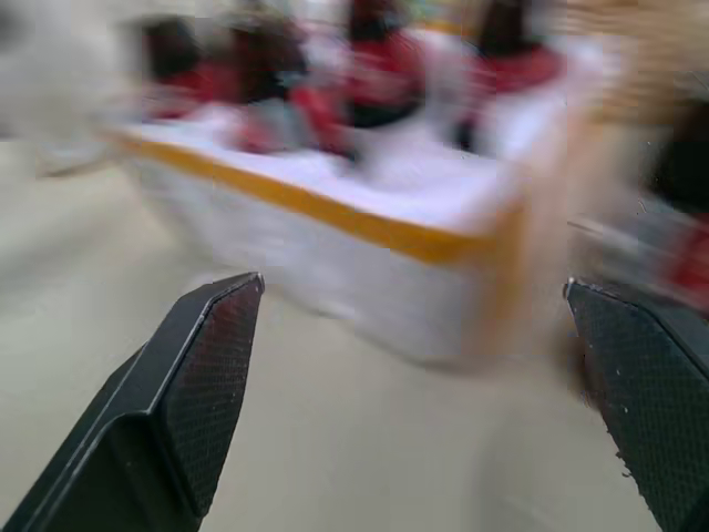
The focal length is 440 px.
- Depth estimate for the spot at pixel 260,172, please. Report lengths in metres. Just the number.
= 0.181
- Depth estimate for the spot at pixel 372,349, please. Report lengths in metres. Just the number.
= 0.222
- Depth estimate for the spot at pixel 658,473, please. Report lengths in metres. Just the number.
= 0.068
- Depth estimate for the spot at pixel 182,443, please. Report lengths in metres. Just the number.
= 0.062
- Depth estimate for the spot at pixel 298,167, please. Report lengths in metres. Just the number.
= 0.179
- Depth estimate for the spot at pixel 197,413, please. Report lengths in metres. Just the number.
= 0.066
